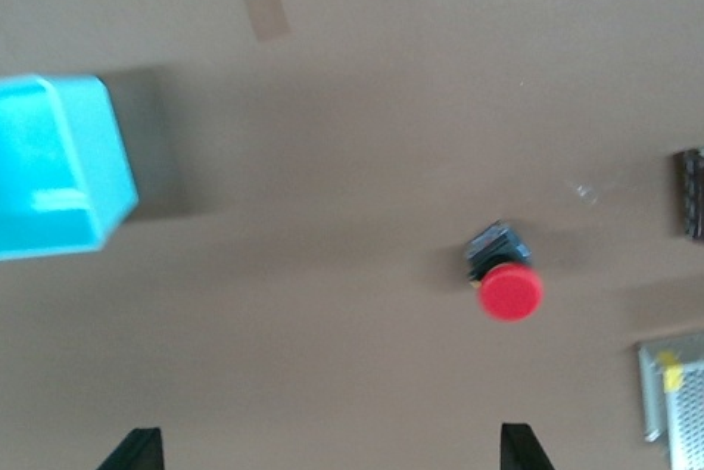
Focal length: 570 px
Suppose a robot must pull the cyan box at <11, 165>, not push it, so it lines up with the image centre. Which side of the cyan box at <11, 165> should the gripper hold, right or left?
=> right
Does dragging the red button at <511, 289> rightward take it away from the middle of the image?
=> yes
